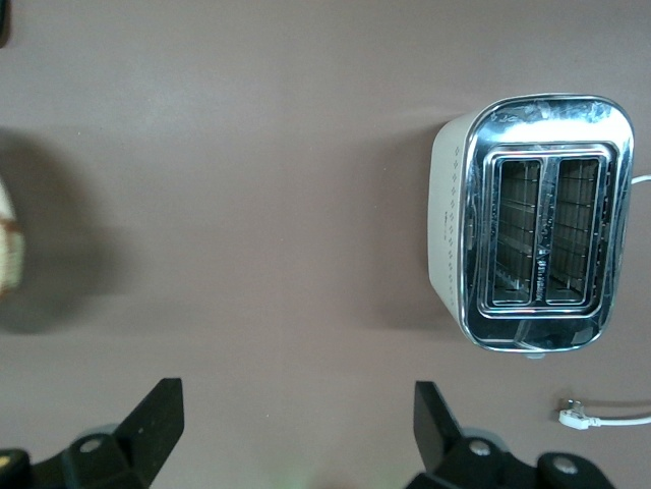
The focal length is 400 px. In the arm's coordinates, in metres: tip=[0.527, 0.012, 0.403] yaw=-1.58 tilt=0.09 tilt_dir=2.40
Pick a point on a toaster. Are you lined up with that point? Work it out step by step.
Toaster: at (527, 208)
Where the gripper would land: (335, 235)
Offset right in the picture ≈ 0.200 m
Offset up in the picture ≈ 0.052 m
Picture right, in the arm's axes = (cos(yaw), sin(yaw)) = (cos(-1.58), sin(-1.58)) = (-0.009, -1.000)
Picture up, in the arm's axes = (-sin(yaw), cos(yaw)) = (1.000, -0.009)
Move = offset right × picture right + offset up × picture up = 0.200 × (-0.009, -1.000) + 0.052 × (1.000, -0.009) = (0.050, -0.200) m
Target = tip + move = (0.527, 0.012) + (0.050, -0.200) = (0.577, -0.188) m
Length of the move = √(0.050² + (-0.200)²) = 0.206 m
Lined up (within 0.02 m)? 0.206 ≥ 0.02, so no
